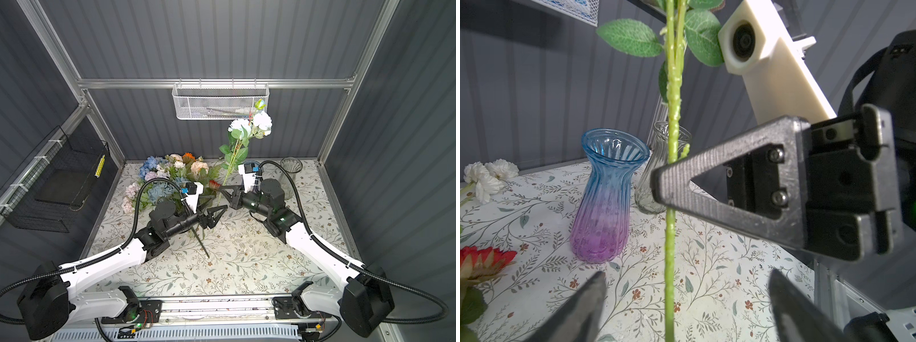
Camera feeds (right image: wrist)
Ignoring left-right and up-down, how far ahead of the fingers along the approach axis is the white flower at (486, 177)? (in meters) 0.247 m.
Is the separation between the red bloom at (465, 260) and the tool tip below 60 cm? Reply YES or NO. YES.
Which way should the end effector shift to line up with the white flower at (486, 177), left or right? Left.
